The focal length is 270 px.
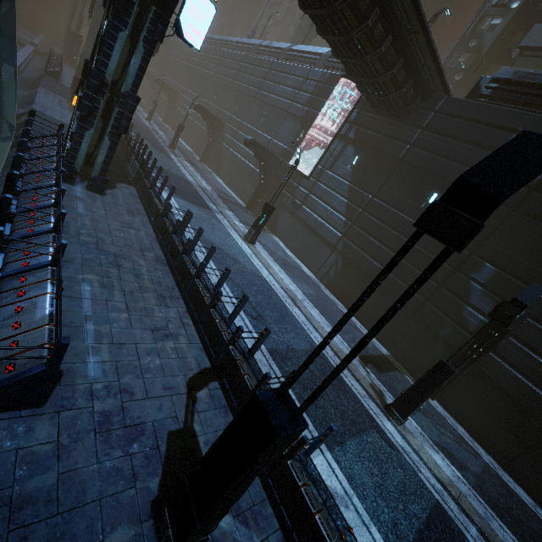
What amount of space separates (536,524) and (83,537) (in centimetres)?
1259

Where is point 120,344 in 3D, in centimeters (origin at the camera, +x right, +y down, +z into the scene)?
(-295, 144, 531)

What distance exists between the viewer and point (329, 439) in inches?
251

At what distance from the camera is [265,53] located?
1080 inches

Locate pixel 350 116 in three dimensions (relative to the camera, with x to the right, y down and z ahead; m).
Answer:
(5.15, -10.04, 17.61)

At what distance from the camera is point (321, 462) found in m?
5.70

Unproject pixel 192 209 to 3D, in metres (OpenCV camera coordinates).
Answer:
(-4.28, -3.35, 14.80)

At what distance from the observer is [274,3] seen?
54781 mm

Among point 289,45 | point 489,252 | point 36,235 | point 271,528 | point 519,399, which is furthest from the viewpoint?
point 289,45

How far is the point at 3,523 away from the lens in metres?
2.79

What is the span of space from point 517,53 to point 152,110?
36.8 m

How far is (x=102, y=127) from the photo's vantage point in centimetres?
1093

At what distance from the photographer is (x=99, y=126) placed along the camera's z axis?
35.7ft

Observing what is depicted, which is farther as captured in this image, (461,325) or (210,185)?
(210,185)

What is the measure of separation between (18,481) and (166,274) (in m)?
5.60

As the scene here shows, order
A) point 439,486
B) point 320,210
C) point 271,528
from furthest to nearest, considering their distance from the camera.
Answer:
point 320,210 > point 439,486 > point 271,528

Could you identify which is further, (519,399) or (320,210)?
(320,210)

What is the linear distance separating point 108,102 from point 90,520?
12.8 meters

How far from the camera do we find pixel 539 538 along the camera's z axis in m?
7.87

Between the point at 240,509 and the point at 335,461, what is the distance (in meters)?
2.66

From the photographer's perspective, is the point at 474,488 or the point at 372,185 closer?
the point at 474,488

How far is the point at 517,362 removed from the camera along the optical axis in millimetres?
10352

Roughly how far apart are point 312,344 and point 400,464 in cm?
409
